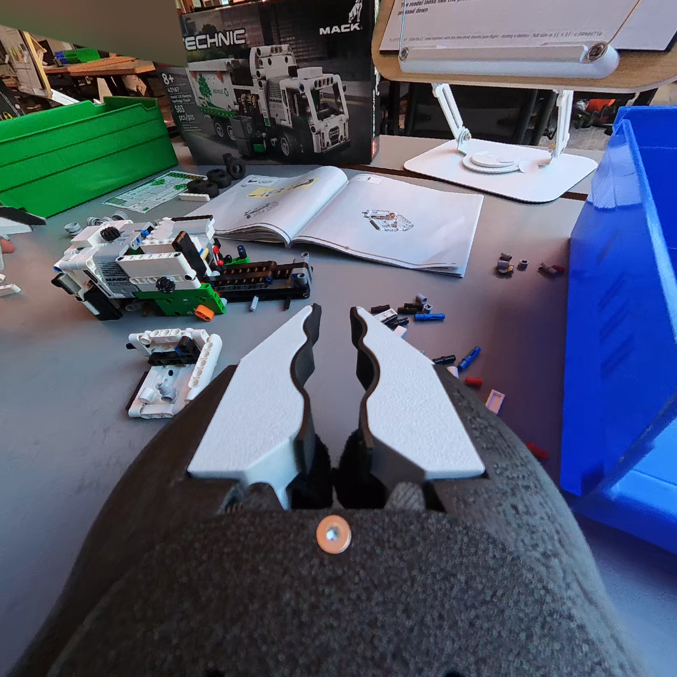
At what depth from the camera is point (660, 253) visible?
10.9 cm

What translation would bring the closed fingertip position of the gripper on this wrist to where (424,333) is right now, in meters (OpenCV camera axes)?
(0.069, 0.011, 0.075)

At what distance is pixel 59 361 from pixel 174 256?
0.472 feet

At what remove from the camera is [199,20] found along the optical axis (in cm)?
39.9

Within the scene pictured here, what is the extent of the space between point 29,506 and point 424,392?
241 mm

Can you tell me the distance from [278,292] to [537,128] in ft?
4.62

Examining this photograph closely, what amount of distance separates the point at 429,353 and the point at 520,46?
31.0 cm

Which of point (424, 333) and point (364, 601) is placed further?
point (424, 333)

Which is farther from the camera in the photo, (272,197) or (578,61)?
(272,197)

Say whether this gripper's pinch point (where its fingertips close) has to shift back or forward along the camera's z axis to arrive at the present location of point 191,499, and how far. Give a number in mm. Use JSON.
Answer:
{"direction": "back", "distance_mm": 94}

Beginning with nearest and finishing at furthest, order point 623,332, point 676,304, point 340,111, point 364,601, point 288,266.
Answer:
point 364,601
point 676,304
point 623,332
point 288,266
point 340,111

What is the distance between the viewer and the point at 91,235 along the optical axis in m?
0.24

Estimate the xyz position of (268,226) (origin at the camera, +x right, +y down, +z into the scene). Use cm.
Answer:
(-7.8, -12.5, 31.7)

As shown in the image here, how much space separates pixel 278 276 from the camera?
0.28 meters

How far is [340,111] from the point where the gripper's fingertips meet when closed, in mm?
433

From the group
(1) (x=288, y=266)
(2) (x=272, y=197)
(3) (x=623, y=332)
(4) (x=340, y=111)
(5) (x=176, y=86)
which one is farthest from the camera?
(5) (x=176, y=86)

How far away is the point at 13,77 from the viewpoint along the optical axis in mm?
997

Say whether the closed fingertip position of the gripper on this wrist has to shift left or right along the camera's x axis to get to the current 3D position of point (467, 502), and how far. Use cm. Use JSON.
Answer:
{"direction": "right", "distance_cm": 2.7}

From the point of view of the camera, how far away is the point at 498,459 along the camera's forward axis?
0.216ft

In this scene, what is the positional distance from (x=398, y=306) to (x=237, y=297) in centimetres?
15.0

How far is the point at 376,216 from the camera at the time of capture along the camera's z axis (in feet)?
1.12

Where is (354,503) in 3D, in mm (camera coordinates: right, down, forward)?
(9, 89, 153)

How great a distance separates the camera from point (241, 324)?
254 millimetres

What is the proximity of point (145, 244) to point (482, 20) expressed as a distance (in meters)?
0.39

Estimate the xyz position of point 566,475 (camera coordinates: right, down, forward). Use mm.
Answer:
(118, 71, 147)

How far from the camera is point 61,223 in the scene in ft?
1.44

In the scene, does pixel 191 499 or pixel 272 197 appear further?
pixel 272 197
